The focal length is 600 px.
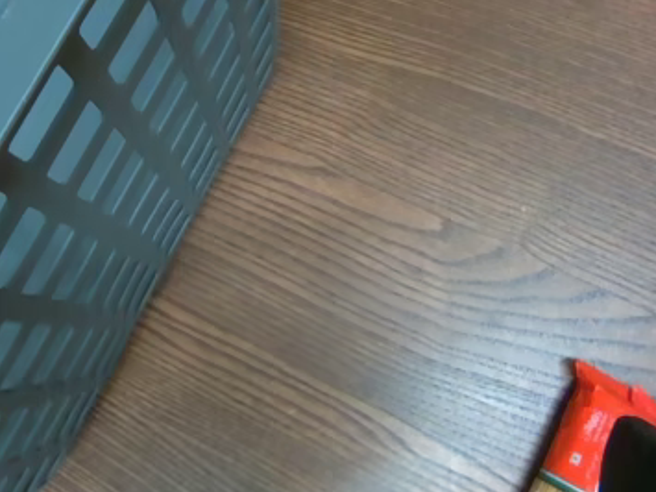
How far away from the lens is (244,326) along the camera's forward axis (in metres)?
0.373

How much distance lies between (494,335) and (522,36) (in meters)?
0.197

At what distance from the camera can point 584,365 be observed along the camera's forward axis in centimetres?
35.6

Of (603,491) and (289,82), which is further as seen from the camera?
(289,82)

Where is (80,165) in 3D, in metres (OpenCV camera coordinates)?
(-0.080, -0.026, 0.186)

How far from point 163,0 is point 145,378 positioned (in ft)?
0.825

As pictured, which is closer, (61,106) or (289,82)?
(61,106)

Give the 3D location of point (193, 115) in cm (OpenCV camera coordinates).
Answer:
(-6.2, -5.9, 26.8)

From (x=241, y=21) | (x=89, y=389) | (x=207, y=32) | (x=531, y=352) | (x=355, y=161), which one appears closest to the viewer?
(x=207, y=32)

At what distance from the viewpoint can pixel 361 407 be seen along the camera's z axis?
1.188ft

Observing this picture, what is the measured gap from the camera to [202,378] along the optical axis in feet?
1.205

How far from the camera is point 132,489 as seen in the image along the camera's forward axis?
35.7 centimetres

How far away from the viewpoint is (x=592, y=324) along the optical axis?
0.368 metres

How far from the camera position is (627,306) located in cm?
37.0

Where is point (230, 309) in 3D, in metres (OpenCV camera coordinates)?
(-0.062, 0.040, 0.375)

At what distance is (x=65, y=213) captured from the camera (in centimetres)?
19.2

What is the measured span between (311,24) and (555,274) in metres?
0.227

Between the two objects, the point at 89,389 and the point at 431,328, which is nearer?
the point at 89,389

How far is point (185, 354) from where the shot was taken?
371 mm

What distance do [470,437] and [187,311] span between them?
0.609 ft

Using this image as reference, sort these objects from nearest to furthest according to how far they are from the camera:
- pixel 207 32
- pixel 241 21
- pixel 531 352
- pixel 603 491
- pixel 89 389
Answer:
pixel 603 491
pixel 207 32
pixel 241 21
pixel 89 389
pixel 531 352

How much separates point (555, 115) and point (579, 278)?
0.342 ft

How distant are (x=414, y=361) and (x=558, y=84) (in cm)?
20.0
